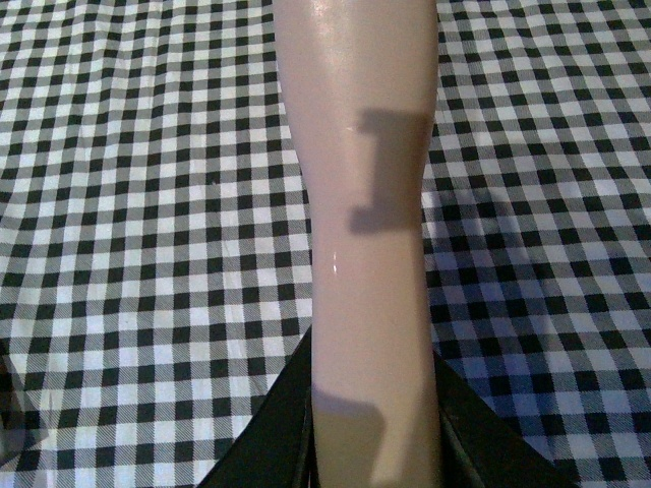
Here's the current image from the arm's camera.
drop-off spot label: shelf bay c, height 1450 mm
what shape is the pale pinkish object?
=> it's long and rounded, a bit narrower toward the lower part.
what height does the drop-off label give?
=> 1450 mm
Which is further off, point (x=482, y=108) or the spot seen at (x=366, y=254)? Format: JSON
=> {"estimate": "point (x=482, y=108)"}
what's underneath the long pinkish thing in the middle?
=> a black and white checked cloth
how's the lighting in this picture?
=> a bit dim, with some shadows
